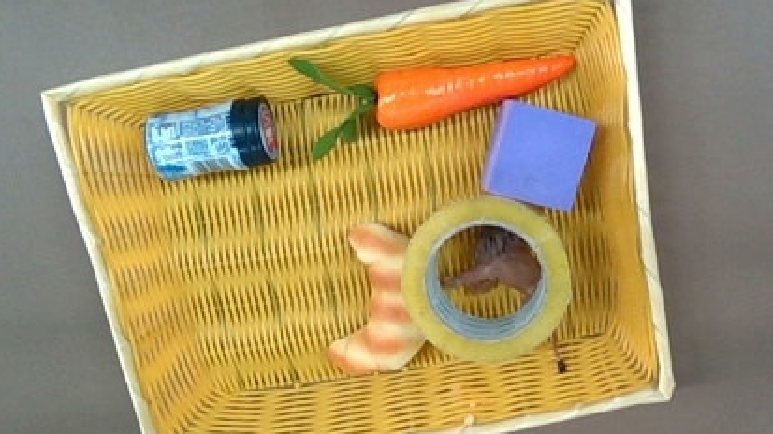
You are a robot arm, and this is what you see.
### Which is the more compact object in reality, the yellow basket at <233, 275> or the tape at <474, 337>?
tape

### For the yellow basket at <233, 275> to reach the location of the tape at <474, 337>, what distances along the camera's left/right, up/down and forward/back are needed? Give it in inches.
right by 7.4 / down by 1.6 / back by 2.6

